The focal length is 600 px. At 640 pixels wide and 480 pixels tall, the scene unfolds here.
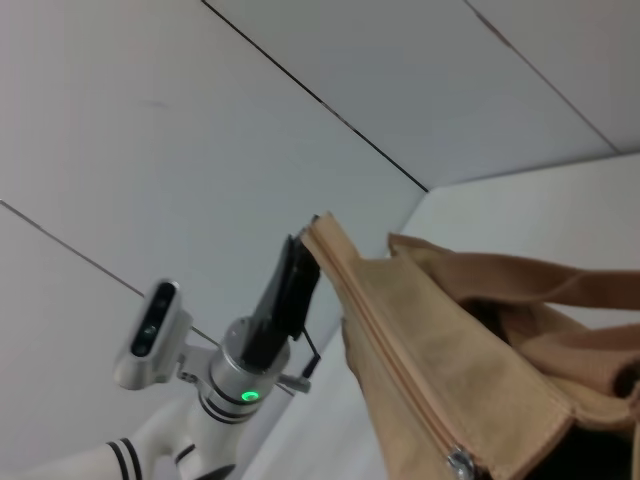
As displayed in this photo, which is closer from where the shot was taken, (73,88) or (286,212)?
(73,88)

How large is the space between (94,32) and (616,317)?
74.6 cm

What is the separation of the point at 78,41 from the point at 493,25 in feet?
1.852

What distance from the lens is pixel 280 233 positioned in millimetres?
936

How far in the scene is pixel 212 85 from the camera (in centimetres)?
90.0

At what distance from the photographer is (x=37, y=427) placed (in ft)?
2.768

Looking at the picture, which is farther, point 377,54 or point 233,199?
point 233,199

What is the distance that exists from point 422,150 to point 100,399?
584mm

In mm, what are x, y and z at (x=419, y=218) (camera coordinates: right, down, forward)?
(145, -36, 950)

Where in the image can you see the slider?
[460,462]

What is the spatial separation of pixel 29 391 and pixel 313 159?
52.3 centimetres

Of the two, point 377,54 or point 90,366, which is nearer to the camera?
point 377,54

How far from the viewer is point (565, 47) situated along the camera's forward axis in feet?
1.852

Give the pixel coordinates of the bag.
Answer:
(449, 339)

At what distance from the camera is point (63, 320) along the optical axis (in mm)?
848

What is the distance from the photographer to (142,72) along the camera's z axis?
34.20 inches

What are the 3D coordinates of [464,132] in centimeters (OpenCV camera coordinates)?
(17.6, -14.0, 77.9)

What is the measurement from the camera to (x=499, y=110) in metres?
0.700

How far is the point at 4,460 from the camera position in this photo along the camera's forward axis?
0.833m
